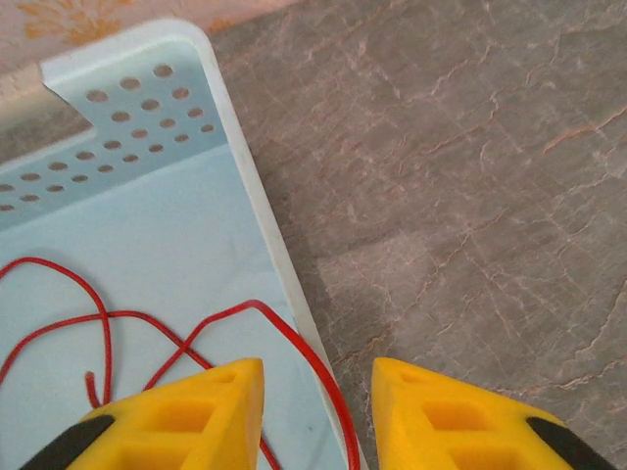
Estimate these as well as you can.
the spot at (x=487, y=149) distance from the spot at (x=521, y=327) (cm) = 9.6
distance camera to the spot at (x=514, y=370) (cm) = 18.7
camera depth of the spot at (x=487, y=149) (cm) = 21.0
